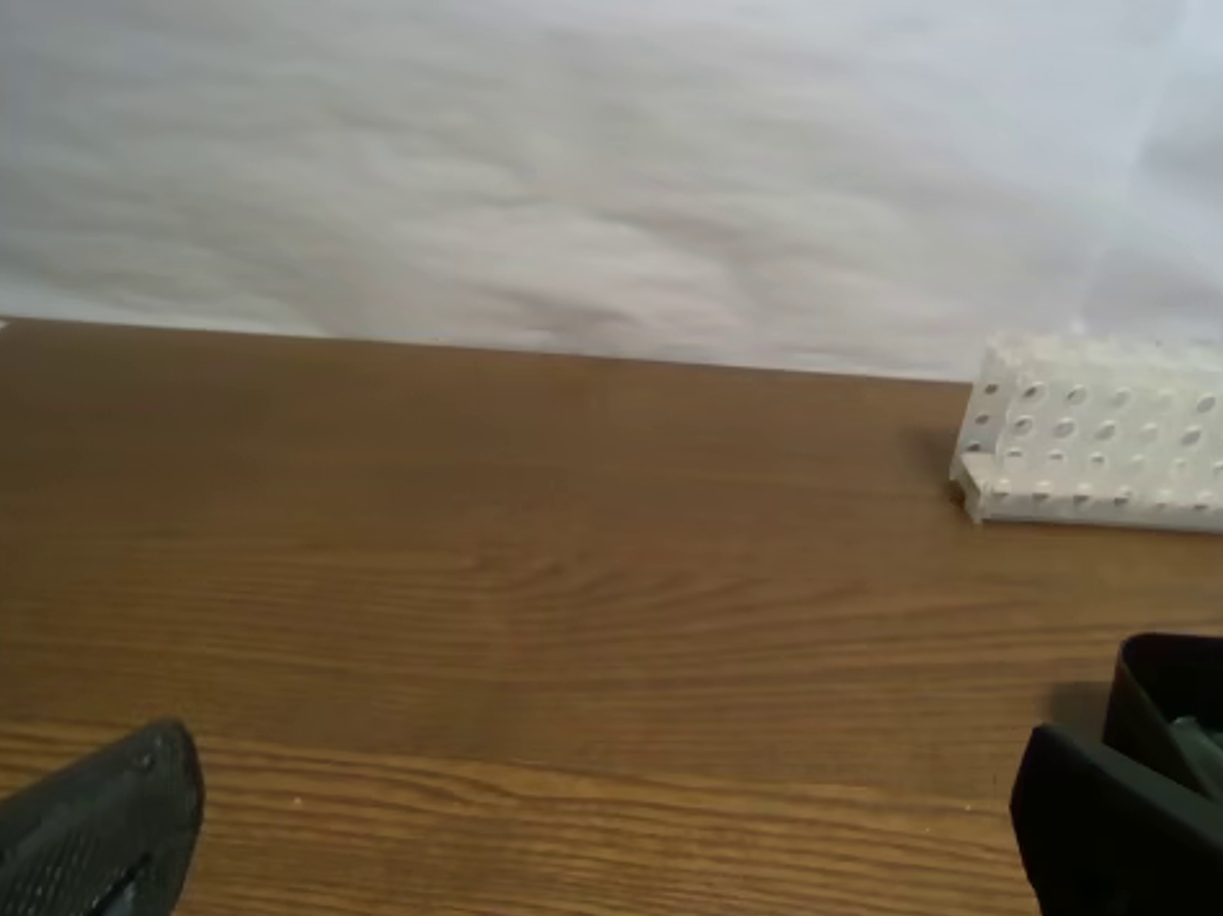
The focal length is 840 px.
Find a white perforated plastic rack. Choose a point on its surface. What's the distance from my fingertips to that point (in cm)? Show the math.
Where the fingertips would meet: pixel (603, 776), depth ≈ 9.6 cm
White perforated plastic rack: pixel (1126, 434), depth ≈ 43.7 cm
Ahead = object depth - fingertip depth = 43.7 - 9.6 = 34.1 cm
Right of the fingertips ≈ 27.6 cm
Down from the fingertips ≈ -5.3 cm
Straight-line distance = sqrt(ahead^2 + right^2 + down^2) = sqrt(34.1^2 + 27.6^2 + (-5.3)^2) = 44.2 cm
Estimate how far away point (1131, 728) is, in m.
0.311
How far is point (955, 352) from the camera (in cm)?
61.5
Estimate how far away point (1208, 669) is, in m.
0.323
